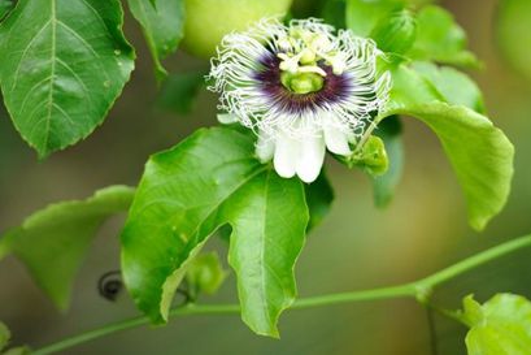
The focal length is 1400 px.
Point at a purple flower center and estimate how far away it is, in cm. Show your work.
Position in the image: (295, 99)
Opposite edges: (252, 77), (347, 95)
Span in pixels = √((347 − 252)² + (95 − 77)²) = 97 px
Real span ≈ 3.4 cm
Depth = focal length × real span / span in pixels = 1400 × 3.4 / 97 = 49.1 cm
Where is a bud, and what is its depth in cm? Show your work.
Position in the image: (395, 33)
Opposite edges: (378, 44), (414, 21)
Span in pixels = √((414 − 378)² + (44 − 21)²) = 43 px
Real span ≈ 1.6 cm
Depth = focal length × real span / span in pixels = 1400 × 1.6 / 43 = 52.1 cm
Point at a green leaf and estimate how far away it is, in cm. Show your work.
Position in the image: (201, 211)
Opposite edges: (136, 193), (297, 255)
Span in pixels = √((297 − 136)² + (255 − 193)²) = 173 px
Real span ≈ 6.0 cm
Depth = focal length × real span / span in pixels = 1400 × 6.0 / 173 = 48.6 cm
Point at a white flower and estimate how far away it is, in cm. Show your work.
Position in the image: (300, 90)
Opposite edges: (212, 64), (377, 113)
Span in pixels = √((377 − 212)² + (113 − 64)²) = 172 px
Real span ≈ 6.0 cm
Depth = focal length × real span / span in pixels = 1400 × 6.0 / 172 = 48.8 cm
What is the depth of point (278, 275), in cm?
47.2
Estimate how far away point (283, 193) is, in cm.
49.1
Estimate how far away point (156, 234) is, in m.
0.486
